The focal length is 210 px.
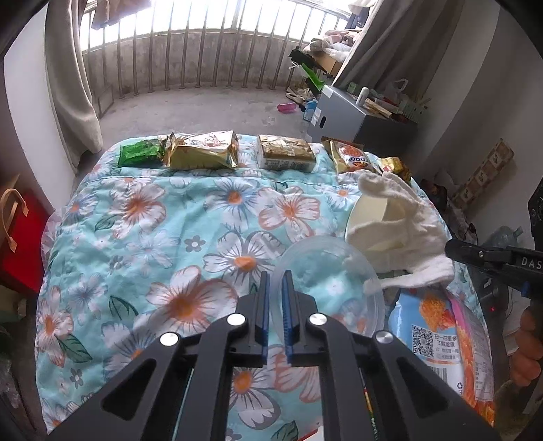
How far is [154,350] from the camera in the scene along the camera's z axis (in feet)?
0.18

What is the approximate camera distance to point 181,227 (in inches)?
7.06

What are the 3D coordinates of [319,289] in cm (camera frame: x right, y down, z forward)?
(4.2, 6.1, 17.9)

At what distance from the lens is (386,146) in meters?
1.06

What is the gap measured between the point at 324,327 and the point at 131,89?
2225 millimetres

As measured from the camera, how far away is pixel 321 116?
107.8 centimetres

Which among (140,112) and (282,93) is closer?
(140,112)

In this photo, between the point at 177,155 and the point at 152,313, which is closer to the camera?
the point at 152,313

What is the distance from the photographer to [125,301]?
126mm

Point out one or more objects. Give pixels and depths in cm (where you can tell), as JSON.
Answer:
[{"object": "grey cabinet", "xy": [345, 115], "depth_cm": 91.9}, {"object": "clear plastic lid", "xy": [336, 289]}, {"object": "cream paper bowl", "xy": [371, 213]}, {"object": "box-like pack", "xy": [286, 154], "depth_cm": 26.4}, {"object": "towel", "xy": [404, 216], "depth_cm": 15.6}, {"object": "floral cloth", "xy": [161, 216], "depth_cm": 18.2}]

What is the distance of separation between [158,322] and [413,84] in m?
1.63

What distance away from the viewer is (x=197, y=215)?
0.19 metres

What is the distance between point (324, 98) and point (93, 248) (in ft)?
3.92

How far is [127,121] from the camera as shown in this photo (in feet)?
3.68

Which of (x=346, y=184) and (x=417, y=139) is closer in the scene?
(x=346, y=184)

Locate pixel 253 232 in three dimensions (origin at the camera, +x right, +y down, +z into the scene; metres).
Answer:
(-0.016, 0.011, 0.192)

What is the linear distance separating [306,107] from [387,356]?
5.584 feet

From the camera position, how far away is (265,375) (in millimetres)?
122
